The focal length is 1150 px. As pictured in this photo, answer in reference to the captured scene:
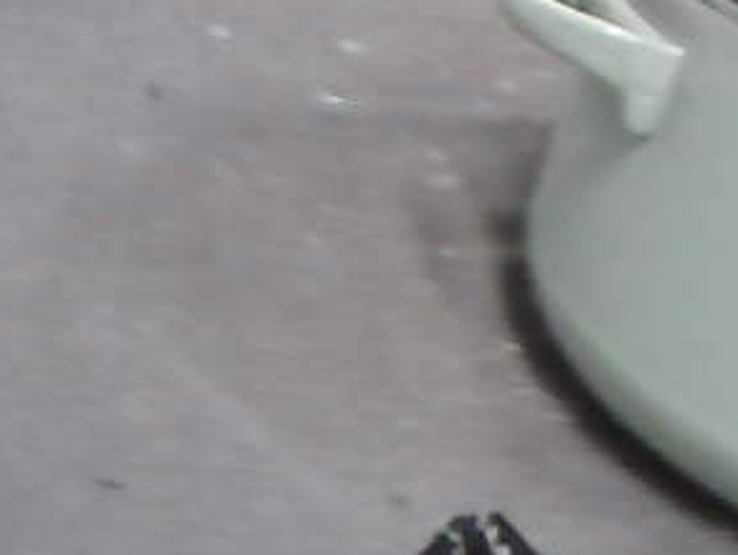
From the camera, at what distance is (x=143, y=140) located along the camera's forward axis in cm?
47.2

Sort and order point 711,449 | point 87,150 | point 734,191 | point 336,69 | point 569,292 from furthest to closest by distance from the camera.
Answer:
point 336,69 → point 87,150 → point 569,292 → point 711,449 → point 734,191

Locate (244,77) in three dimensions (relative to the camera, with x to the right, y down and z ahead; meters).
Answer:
(-0.056, -0.092, 0.541)

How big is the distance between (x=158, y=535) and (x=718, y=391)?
147 millimetres

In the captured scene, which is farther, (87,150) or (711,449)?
(87,150)

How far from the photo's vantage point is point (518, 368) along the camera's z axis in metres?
0.374

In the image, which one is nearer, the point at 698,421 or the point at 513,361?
the point at 698,421

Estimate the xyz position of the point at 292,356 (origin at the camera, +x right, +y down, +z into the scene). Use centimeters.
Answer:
(-2.4, 2.5, 36.2)

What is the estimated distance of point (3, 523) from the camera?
0.288 m

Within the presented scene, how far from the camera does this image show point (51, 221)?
16.09 inches

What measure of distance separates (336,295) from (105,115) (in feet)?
0.490

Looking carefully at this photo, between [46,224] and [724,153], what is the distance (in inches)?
9.24

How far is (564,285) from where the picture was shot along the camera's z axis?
1.121 feet

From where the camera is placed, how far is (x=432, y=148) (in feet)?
1.662

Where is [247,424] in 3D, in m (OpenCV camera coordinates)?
(-0.035, 0.042, 0.331)

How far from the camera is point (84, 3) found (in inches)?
23.10

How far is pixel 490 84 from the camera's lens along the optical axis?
58.3cm

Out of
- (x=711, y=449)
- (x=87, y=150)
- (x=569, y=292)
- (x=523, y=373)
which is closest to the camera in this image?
(x=711, y=449)

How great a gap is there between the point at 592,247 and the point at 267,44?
29.7 centimetres

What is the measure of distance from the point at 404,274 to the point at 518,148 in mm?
135

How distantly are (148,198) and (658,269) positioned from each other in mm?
206

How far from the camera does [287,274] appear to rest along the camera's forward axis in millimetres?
402
